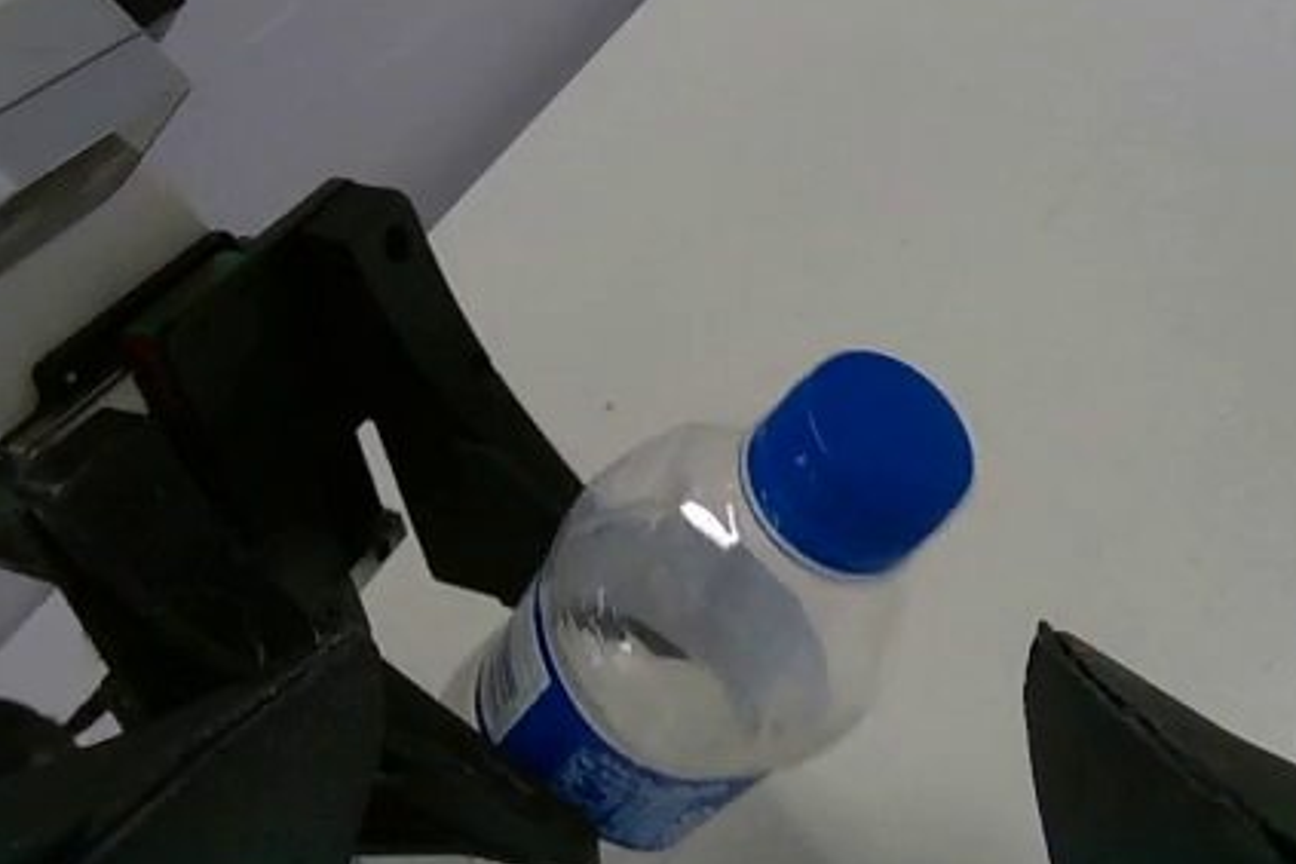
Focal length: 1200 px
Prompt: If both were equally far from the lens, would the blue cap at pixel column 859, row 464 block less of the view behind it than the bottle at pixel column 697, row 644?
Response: Yes

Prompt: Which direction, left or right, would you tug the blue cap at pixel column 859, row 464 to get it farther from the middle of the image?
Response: Right

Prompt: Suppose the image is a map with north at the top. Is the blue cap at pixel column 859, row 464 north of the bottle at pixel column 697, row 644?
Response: Yes

